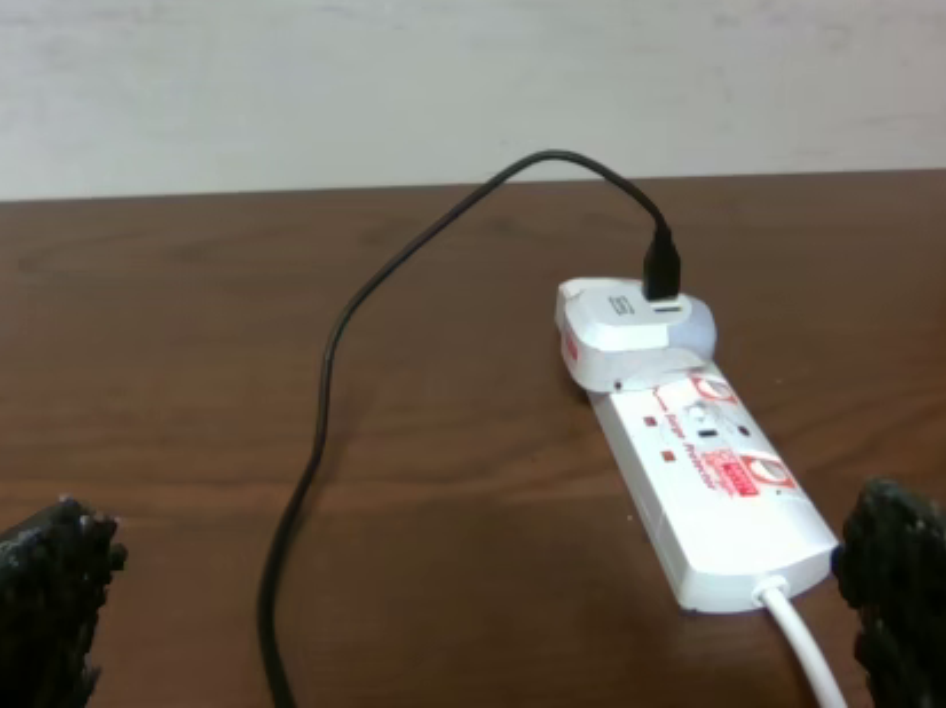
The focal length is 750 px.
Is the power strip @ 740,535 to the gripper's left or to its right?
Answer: I'd say right.
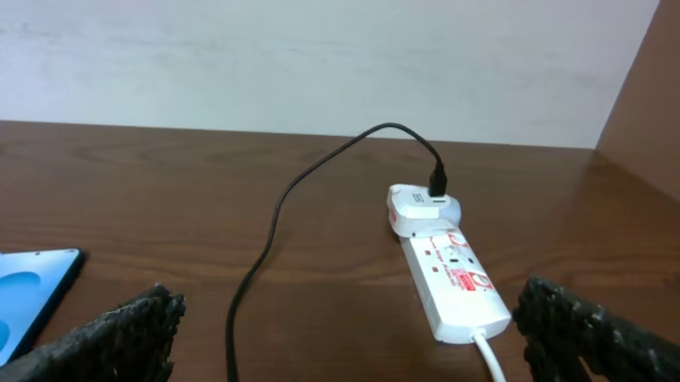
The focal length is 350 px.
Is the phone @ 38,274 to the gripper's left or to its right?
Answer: I'd say left.
